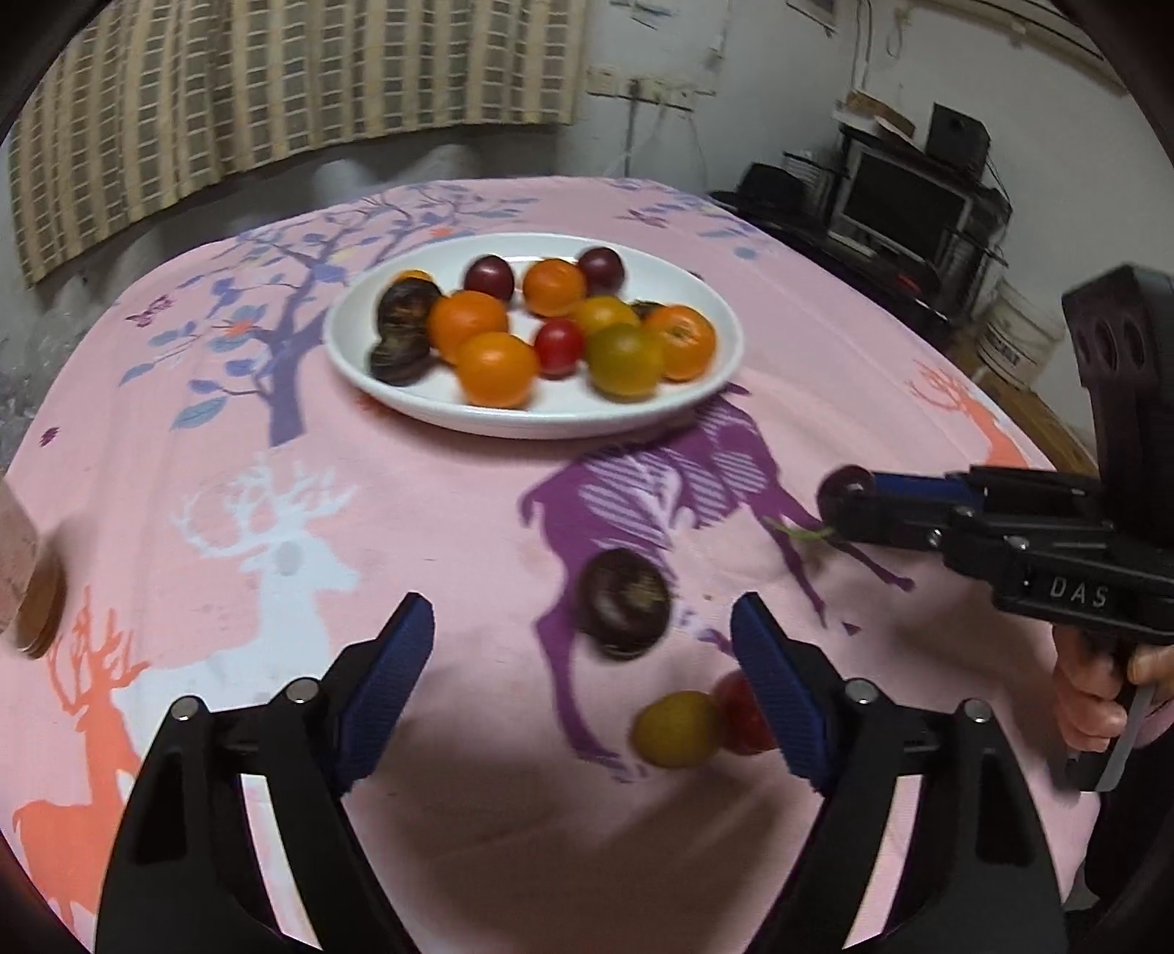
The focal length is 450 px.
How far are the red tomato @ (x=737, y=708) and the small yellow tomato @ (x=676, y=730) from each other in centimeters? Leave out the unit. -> 2.2
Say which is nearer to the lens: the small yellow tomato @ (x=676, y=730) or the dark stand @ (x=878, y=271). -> small yellow tomato
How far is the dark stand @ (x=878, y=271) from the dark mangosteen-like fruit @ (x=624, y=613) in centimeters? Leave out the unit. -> 111.8
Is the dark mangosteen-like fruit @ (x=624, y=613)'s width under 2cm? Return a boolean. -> false
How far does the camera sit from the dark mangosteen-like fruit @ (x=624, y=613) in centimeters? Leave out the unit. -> 13.8
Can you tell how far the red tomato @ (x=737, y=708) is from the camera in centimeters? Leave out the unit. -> 12.1
